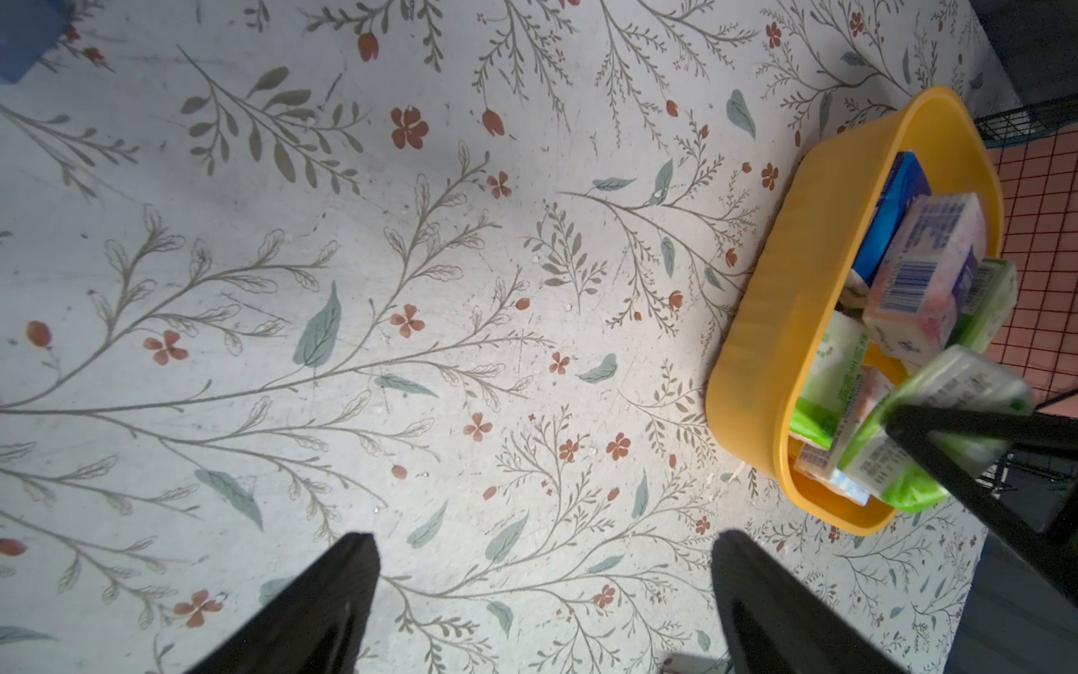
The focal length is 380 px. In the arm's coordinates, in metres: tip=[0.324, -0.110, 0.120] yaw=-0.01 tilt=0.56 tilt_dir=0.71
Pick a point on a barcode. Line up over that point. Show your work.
Barcode: pixel (904, 296)
Going straight down, the gripper lands at: (449, 421)
Gap right in the picture: about 0.223 m
Gap up in the picture: about 0.058 m
Picture right, in the arm's axes = (cos(yaw), sin(yaw)) = (cos(-0.01), sin(-0.01)) = (1.000, -0.010)
Picture up, in the arm's axes = (-sin(yaw), cos(yaw)) = (0.010, 1.000)
Move = gap right * picture right + gap up * picture up = 0.223 * (1.000, -0.010) + 0.058 * (0.010, 1.000) = (0.224, 0.056) m
Target = tip + move = (0.324, -0.110) + (0.224, 0.056) = (0.548, -0.054) m
Distance to move = sqrt(0.224^2 + 0.056^2) = 0.231 m
Lined up before moving (within 0.02 m)? 0.231 >= 0.02, so no
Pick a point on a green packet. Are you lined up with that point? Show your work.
Green packet: pixel (844, 345)
Going straight down, the gripper lands at: (449, 421)
Gap right in the picture: about 0.211 m
Gap up in the picture: about 0.032 m
Picture right, in the arm's axes = (cos(yaw), sin(yaw)) = (cos(-0.01), sin(-0.01)) = (1.000, -0.010)
Picture up, in the arm's axes = (-sin(yaw), cos(yaw)) = (0.010, 1.000)
Move = gap right * picture right + gap up * picture up = 0.211 * (1.000, -0.010) + 0.032 * (0.010, 1.000) = (0.211, 0.030) m
Target = tip + move = (0.324, -0.110) + (0.211, 0.030) = (0.535, -0.080) m
Distance to move = sqrt(0.211^2 + 0.030^2) = 0.213 m
Lined up (within 0.02 m)? 0.213 >= 0.02, so no
